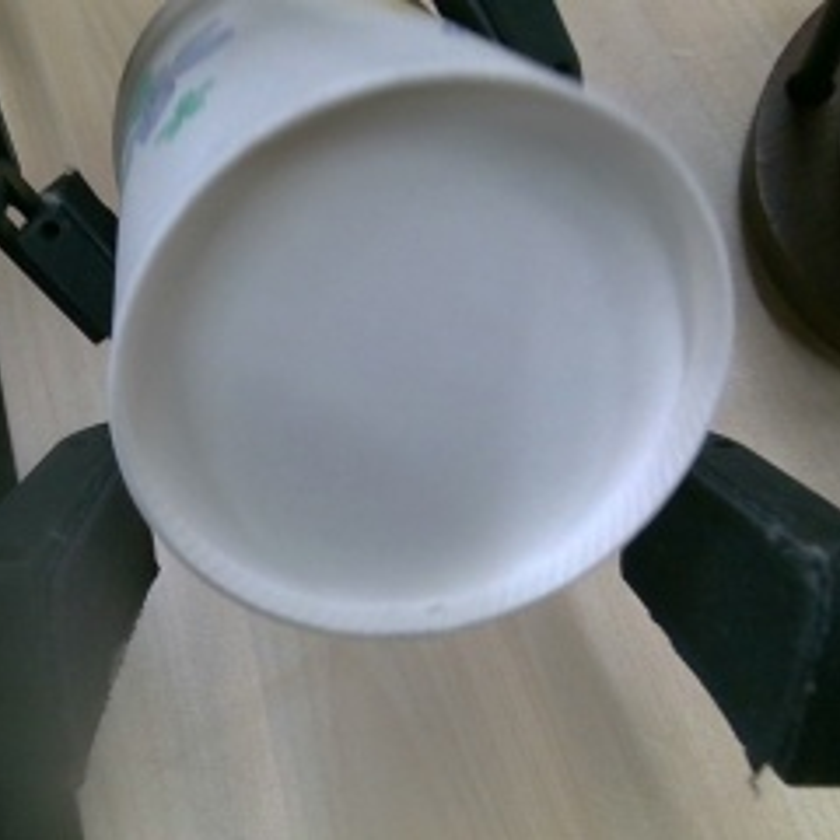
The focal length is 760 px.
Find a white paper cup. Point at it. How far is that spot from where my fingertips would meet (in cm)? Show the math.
Where the fingertips would meet: pixel (380, 463), depth ~ 11.2 cm
White paper cup: pixel (421, 341), depth ~ 6.7 cm
Ahead = object depth - fingertip depth = 6.7 - 11.2 = -4.5 cm
Right of the fingertips ~ 0.0 cm
Down from the fingertips ~ -1.3 cm
Distance = sqrt(ahead**2 + right**2 + down**2) = sqrt((-4.5)**2 + 0.0**2 + (-1.3)**2) = 4.7 cm
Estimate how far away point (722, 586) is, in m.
0.07
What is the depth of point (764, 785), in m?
0.14
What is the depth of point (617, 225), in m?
0.06
